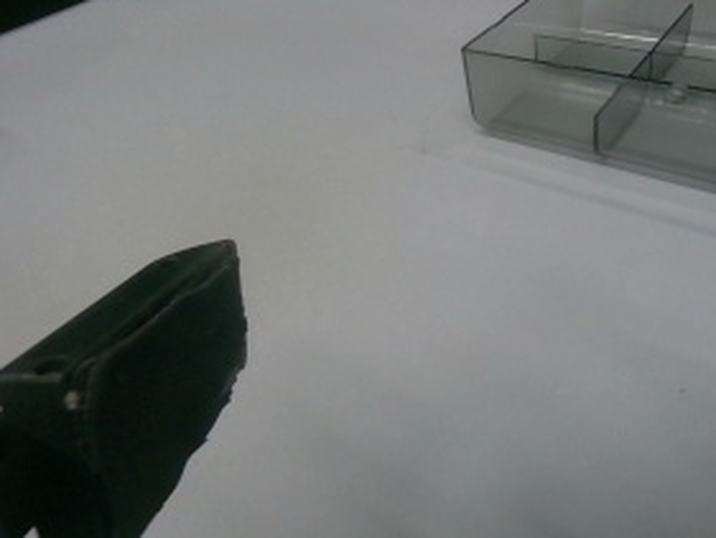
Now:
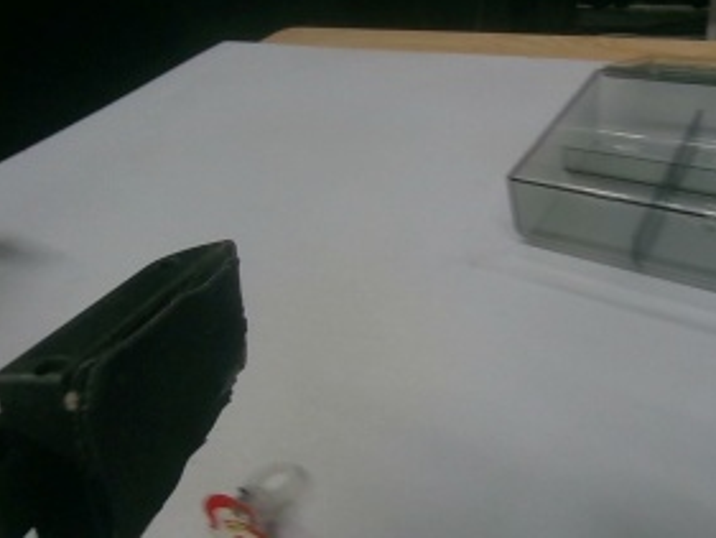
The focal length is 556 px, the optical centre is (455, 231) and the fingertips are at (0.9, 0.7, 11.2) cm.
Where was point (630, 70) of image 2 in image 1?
out of view
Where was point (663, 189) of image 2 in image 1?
[639, 81]
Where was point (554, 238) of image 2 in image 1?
[514, 128]
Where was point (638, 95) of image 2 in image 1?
out of view
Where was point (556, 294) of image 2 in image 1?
[509, 184]
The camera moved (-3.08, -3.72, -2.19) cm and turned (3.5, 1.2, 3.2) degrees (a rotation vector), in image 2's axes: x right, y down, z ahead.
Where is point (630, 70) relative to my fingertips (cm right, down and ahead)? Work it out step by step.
Match in image 1: out of view, so can't triangulate
Depth: about 33.7 cm
Right of the camera = (x - centre x) * depth / focal length = (630 - 455) * 33.7 / 556 = 10.6 cm
Down from the camera = (y - centre y) * depth / focal length = (70 - 231) * 33.7 / 556 = -9.8 cm
Offset = (right, down, depth) - fingertips = (10.6, -9.8, 33.7) - (0.9, 0.7, 11.2) = (9.7, -10.5, 22.5) cm
Between the fingers? no
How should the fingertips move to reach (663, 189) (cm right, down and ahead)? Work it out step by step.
Match in image 1: (639, 81)
Lens distortion: small
Without the rotation = (639, 81) rotated by (-3.5, -1.2, -3.2) degrees = (616, 108)
Disparity in y = 108 - 189 = -81 px
Pixels from centre = 108 - 231 = -123 px
Depth = (focal length * move down - pixels from centre * move ahead) / disparity = (556 * (-3.72) - (-123) * (-2.19)) / (-81) = (-2068.32 - 269.37) / (-81) = -2337.69 / (-81) = 28.9 cm
Right of the camera = (x - centre x) * depth / focal length = (663 - 455) * 28.9 / 556 = 10.8 cm
Down from the camera = (y - centre y) * depth / focal length = (189 - 231) * 28.9 / 556 = -2.2 cm
Offset = (right, down, depth) - fingertips = (10.8, -2.2, 28.9) - (0.9, 0.7, 11.2) = (9.9, -2.9, 17.7) cm
Between the fingers? no
